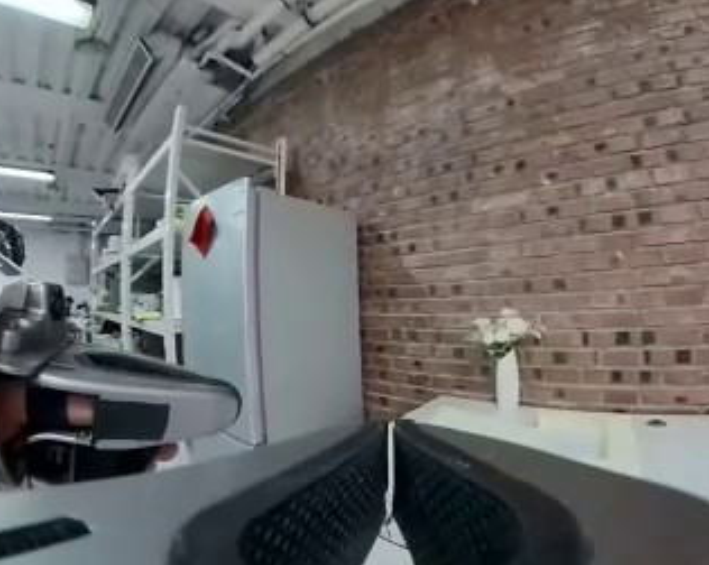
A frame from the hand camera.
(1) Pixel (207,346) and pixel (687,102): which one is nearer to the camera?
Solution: pixel (687,102)
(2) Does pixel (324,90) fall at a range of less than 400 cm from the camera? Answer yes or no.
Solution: Yes
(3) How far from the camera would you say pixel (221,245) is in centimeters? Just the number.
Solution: 109.2
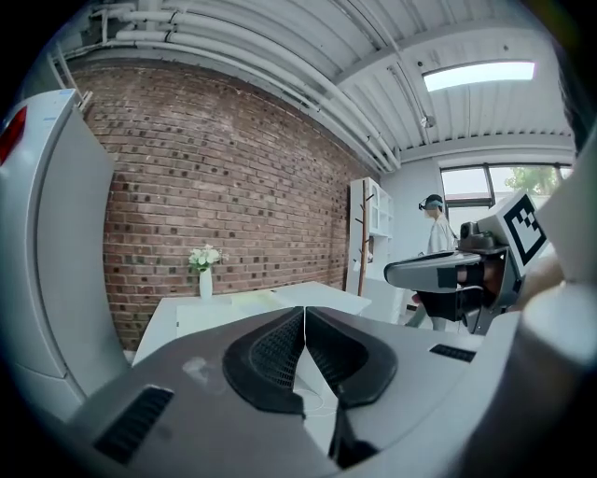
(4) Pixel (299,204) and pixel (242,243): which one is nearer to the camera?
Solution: pixel (242,243)
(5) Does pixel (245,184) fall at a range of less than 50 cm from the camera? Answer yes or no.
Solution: No
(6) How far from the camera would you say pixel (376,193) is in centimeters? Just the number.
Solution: 164.5
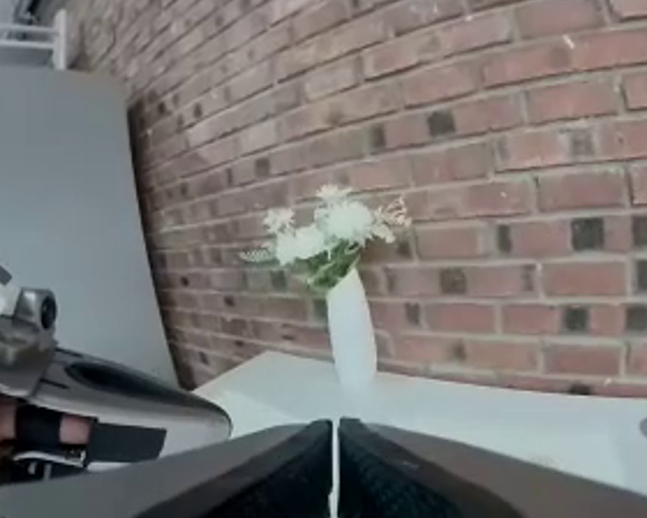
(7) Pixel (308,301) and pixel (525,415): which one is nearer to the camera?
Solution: pixel (525,415)
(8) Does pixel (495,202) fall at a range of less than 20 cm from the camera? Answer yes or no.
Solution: No
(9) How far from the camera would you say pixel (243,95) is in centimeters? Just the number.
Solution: 66.7
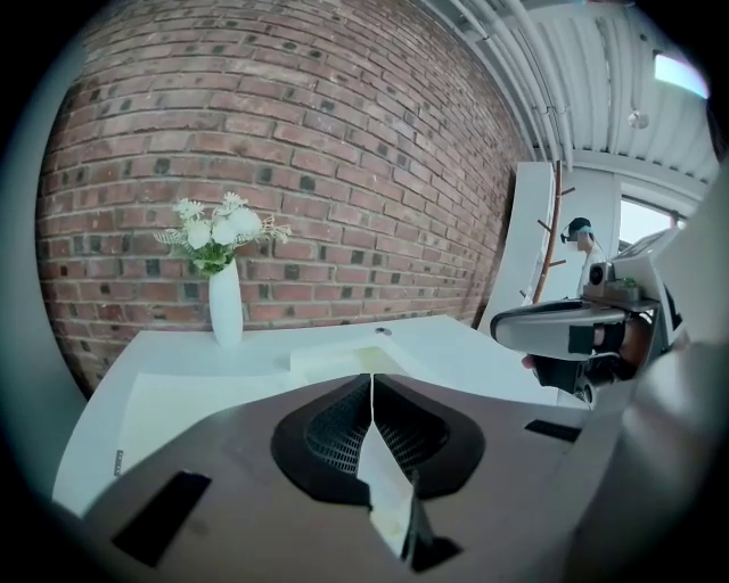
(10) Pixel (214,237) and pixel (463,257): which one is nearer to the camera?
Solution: pixel (214,237)
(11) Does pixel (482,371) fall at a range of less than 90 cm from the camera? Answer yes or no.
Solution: Yes
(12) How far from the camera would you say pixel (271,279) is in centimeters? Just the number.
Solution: 41.2
